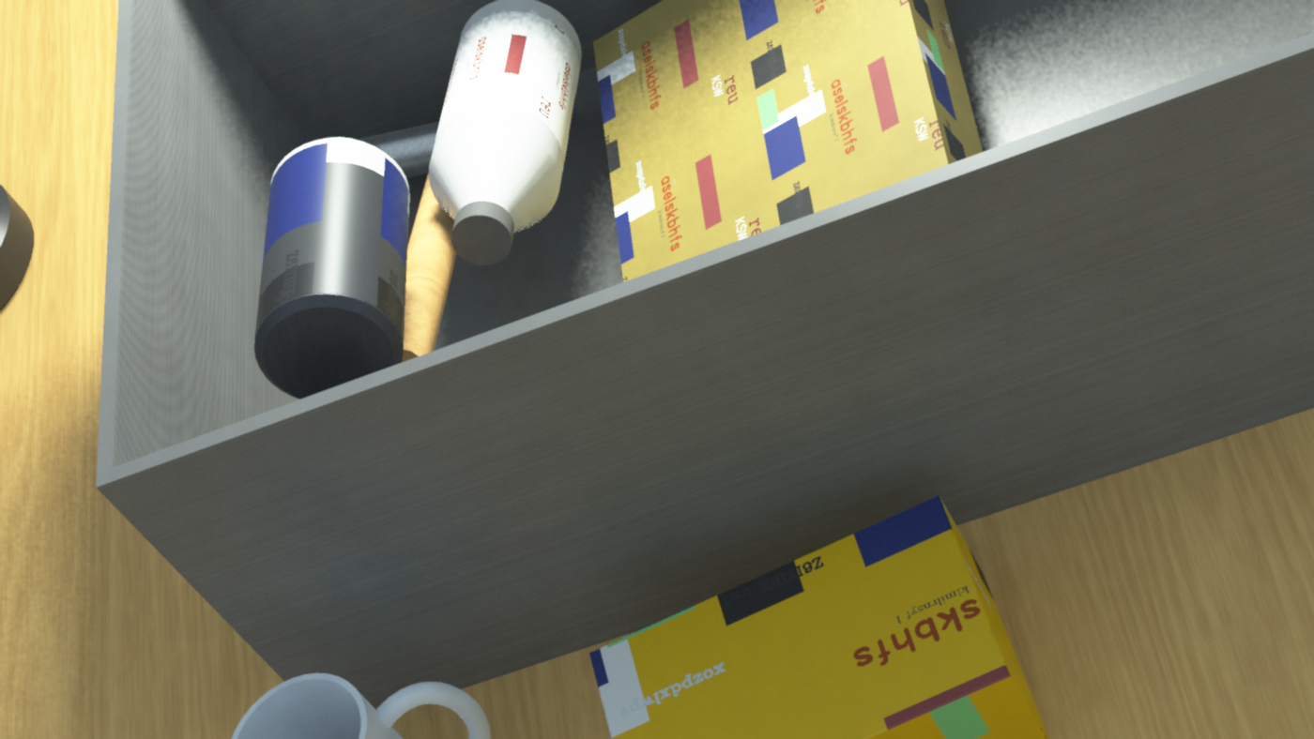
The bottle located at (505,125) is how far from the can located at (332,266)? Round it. ~0.2 m
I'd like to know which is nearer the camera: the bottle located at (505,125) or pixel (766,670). Pixel (766,670).
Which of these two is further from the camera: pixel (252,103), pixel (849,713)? The farther one is pixel (252,103).
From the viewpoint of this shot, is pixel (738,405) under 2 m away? Yes
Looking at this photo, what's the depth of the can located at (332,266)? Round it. That's 1.2 m.
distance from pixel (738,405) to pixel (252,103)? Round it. Straight line: 0.4 m.
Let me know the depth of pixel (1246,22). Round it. Roughly 1.4 m.
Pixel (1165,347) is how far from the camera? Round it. Estimated at 1.2 m.
